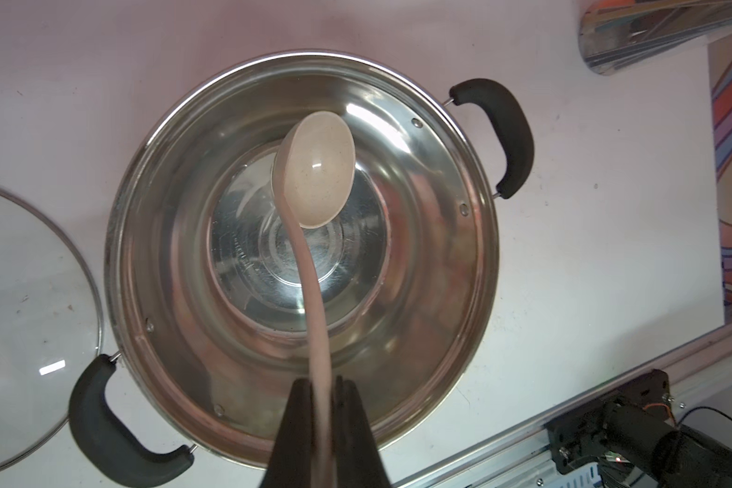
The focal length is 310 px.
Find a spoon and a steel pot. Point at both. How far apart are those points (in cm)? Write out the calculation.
Spoon: pixel (314, 161), depth ≈ 26.3 cm
Steel pot: pixel (202, 287), depth ≈ 27.6 cm
Difference across the image ≈ 14.2 cm
Depth difference = 27.6 - 26.3 = 1.3 cm
Total distance = √(difference across the image² + depth difference²) = √(14.2² + 1.3²) = 14.3 cm
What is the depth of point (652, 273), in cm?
42.8
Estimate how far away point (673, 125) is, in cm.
41.6
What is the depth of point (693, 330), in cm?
45.4
